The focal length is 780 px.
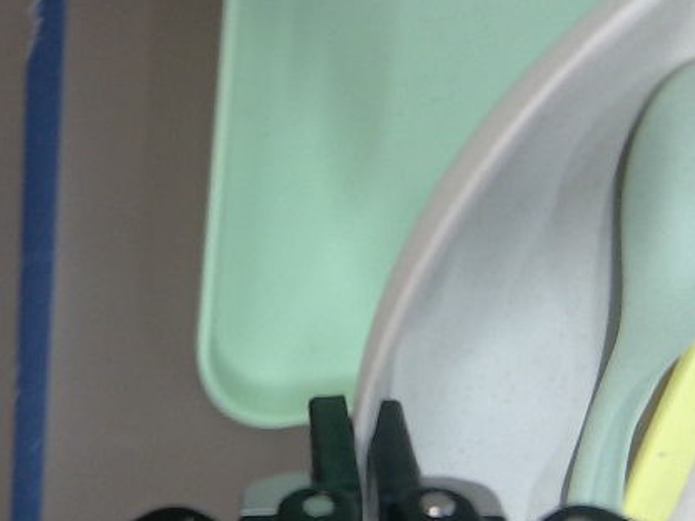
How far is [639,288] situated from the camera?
169 millimetres

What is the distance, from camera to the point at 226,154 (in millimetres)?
251

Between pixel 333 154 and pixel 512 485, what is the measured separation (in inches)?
5.03

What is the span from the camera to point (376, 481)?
0.423 ft

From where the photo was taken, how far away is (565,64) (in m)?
0.123

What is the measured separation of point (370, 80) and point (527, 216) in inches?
4.93

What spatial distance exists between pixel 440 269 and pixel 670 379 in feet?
0.277

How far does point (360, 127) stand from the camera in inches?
10.65

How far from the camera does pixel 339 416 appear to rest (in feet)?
0.476

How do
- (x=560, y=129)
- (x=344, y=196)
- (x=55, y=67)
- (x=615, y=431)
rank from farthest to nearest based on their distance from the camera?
(x=344, y=196) > (x=55, y=67) > (x=615, y=431) > (x=560, y=129)

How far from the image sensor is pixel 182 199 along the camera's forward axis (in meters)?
0.255

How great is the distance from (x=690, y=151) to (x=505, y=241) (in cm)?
3.9

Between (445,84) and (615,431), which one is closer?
(615,431)

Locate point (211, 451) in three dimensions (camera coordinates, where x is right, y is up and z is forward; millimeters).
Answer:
(-53, -74, 301)

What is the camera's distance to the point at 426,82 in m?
0.276

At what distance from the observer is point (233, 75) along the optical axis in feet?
0.792

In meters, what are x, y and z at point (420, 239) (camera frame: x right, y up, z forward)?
(0.012, 0.003, 0.127)

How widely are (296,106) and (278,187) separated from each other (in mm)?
28

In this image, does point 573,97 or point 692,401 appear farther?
point 692,401

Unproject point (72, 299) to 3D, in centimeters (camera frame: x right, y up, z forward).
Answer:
(-9.0, -1.3, 25.2)

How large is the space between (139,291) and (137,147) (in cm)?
5.0

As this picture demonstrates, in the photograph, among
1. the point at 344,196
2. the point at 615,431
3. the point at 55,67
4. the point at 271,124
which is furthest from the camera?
the point at 344,196

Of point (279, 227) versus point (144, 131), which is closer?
point (144, 131)
